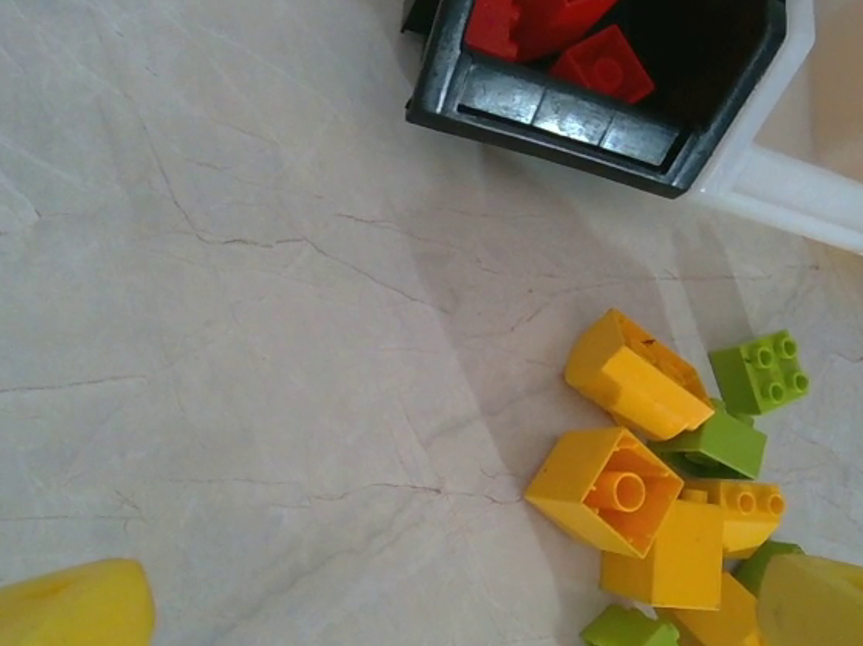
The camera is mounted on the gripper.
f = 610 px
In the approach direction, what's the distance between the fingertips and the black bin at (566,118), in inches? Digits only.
6.7

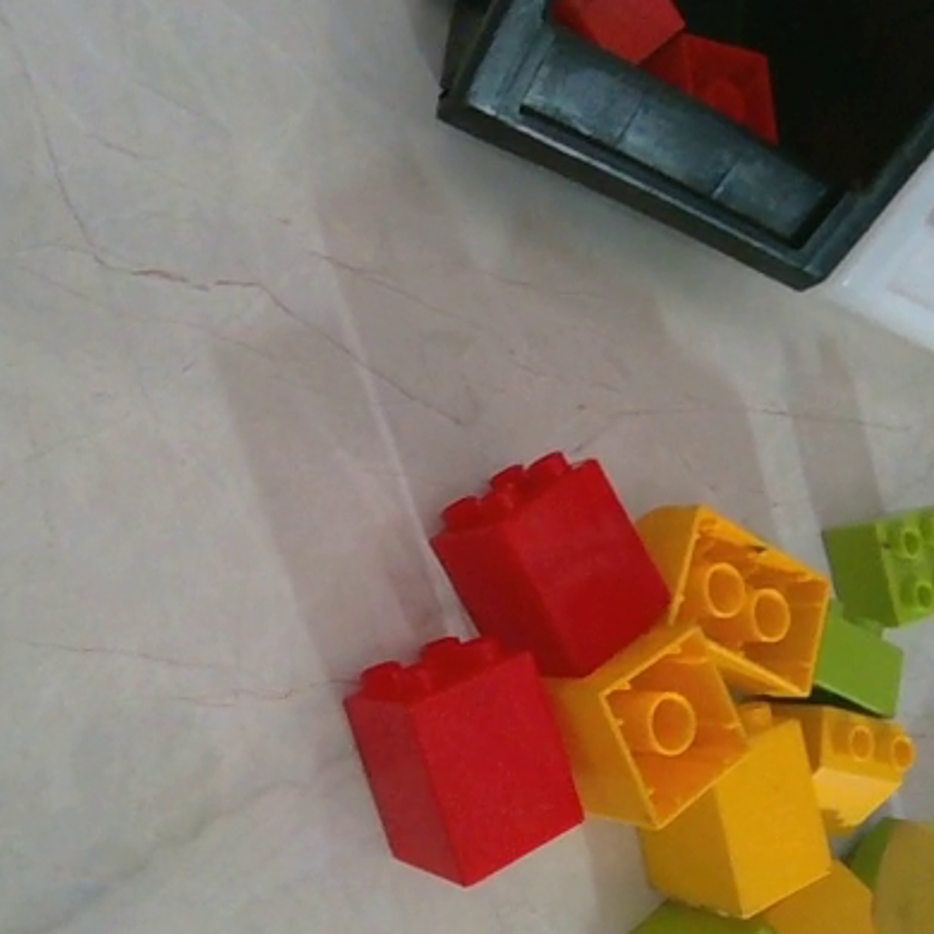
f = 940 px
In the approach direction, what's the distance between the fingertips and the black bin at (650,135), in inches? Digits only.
6.8

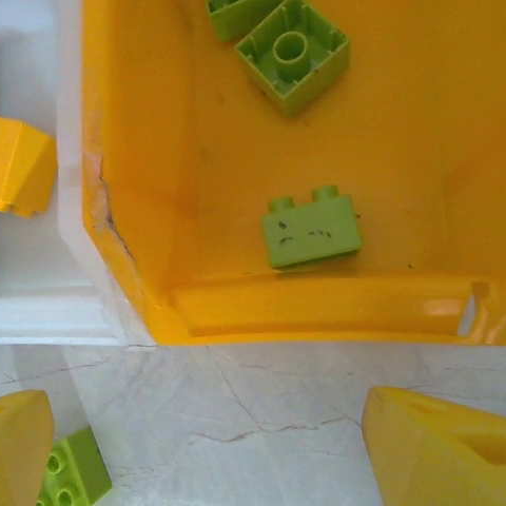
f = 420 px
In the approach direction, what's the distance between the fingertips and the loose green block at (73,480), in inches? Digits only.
2.1

